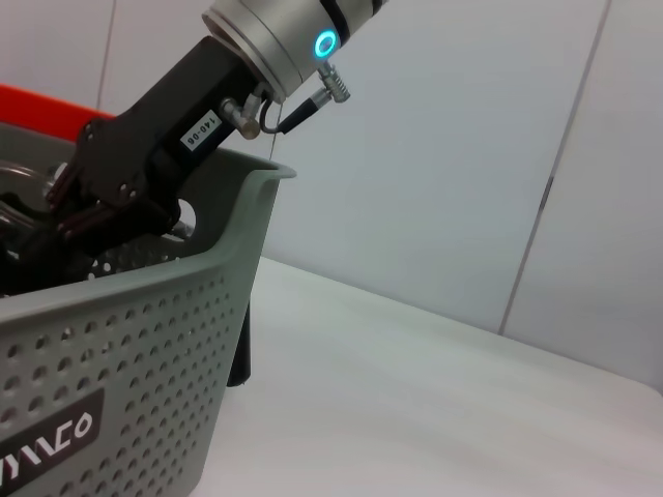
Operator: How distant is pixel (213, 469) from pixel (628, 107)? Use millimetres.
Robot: I'd say 653 millimetres.
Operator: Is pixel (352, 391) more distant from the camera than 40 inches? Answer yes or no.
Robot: No
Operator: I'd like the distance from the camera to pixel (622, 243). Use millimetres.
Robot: It's about 795 millimetres away.
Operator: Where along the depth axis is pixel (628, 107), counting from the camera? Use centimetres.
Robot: Maybe 76.9 centimetres.
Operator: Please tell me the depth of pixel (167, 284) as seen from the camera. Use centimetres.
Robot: 23.8 centimetres or so.
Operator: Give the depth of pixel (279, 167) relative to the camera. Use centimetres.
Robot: It's about 33.8 centimetres away.
